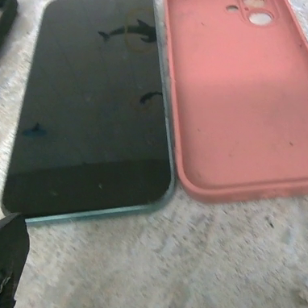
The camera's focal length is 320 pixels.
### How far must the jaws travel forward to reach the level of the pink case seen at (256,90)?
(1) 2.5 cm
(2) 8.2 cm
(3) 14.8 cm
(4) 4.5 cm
(2)

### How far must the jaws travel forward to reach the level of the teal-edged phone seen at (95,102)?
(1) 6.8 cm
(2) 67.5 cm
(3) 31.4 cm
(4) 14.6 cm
(1)

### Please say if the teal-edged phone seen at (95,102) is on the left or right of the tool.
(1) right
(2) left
(2)

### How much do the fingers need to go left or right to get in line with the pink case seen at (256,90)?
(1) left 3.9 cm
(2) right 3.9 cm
(2)

